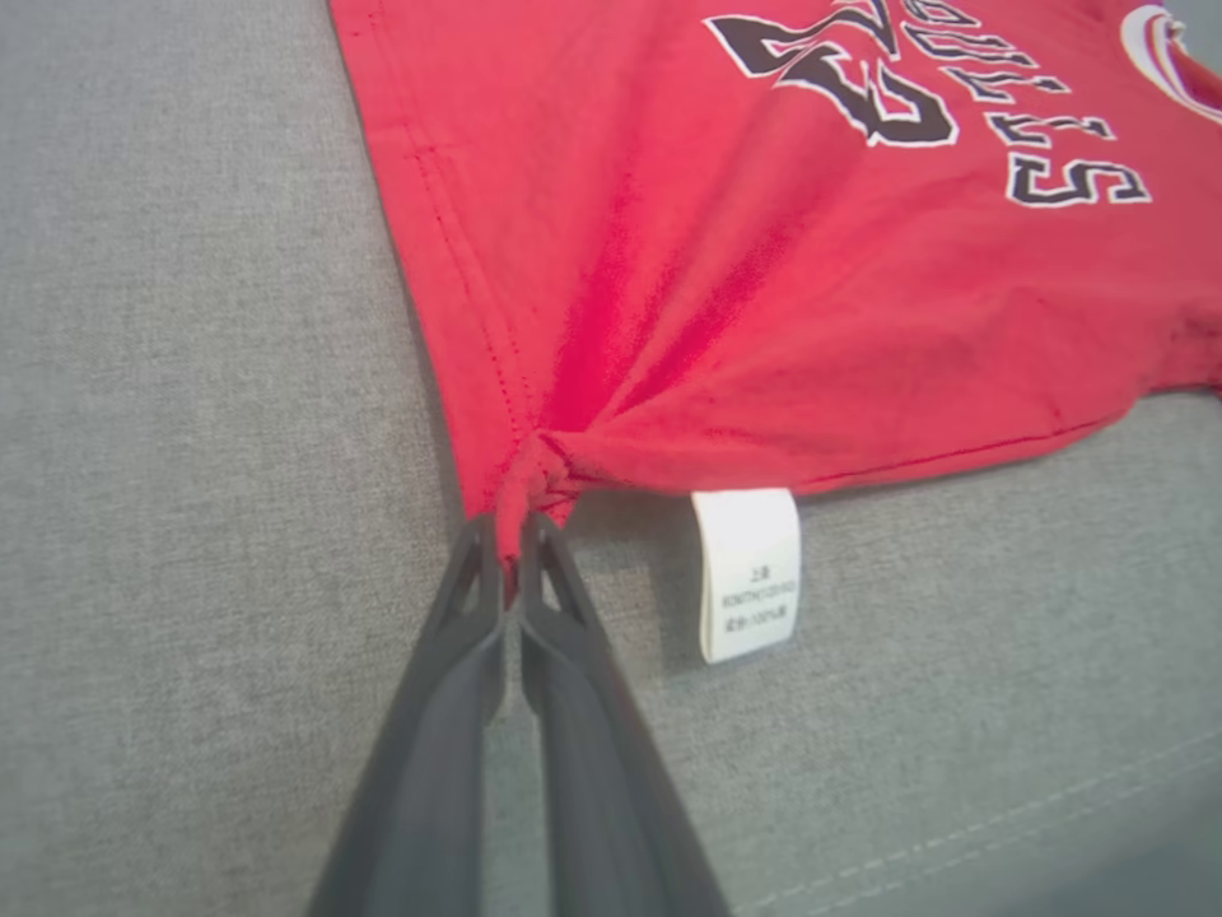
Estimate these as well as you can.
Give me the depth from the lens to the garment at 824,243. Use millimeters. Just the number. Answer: 173
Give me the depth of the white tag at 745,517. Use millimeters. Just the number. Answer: 120
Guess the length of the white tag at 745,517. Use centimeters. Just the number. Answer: 3.1
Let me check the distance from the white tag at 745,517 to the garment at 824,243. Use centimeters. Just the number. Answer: 9.7
